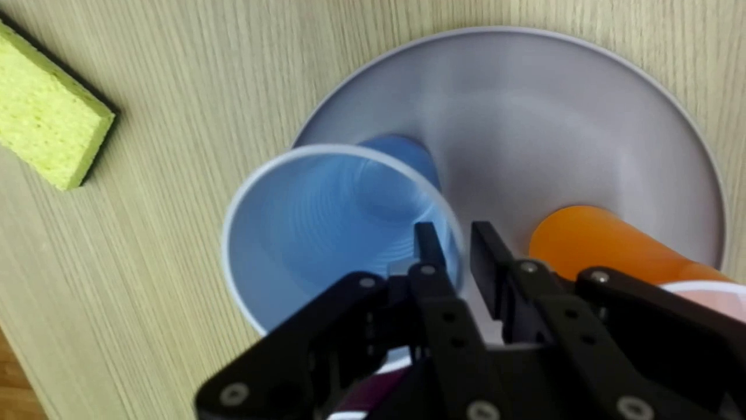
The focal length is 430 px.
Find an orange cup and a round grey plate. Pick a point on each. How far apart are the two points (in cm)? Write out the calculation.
Orange cup: at (584, 238), depth ≈ 20.6 cm
Round grey plate: at (552, 130), depth ≈ 23.8 cm
Difference across the image ≈ 5.8 cm
Depth difference = 23.8 − 20.6 = 3.2 cm
Total distance = √(difference across the image² + depth difference²) = √(5.8² + 3.2²) = 6.6 cm
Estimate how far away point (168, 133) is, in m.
0.29
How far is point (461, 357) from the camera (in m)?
0.09
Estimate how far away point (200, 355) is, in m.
0.35
